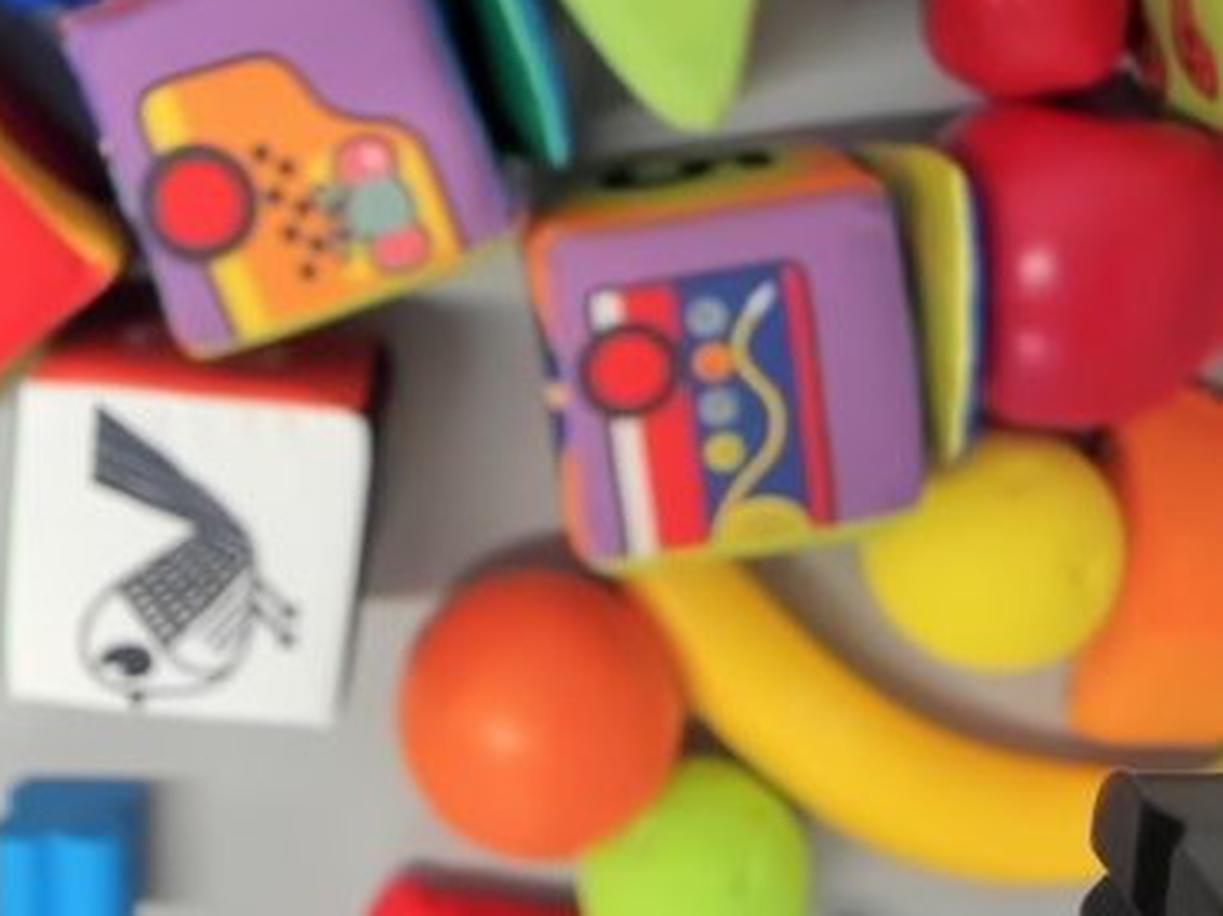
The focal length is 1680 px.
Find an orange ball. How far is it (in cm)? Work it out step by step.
Pixel: (538, 714)
Endpoints: (404, 667), (673, 757)
Apparent span = sqrt((673 - 404)**2 + (757 - 667)**2) = 284 px
Real span ~ 7.1 cm
Depth = focal length * real span / apparent span = 1680 * 7.1 / 284 = 42.0 cm
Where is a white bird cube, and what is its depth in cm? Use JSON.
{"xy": [188, 544], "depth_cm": 38.1}
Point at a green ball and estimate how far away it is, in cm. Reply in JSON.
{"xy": [694, 881], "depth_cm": 42.7}
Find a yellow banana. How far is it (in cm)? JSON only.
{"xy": [851, 741], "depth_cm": 43.8}
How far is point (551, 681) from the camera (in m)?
0.408
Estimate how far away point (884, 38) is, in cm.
42.9
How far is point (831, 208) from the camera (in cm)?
36.3
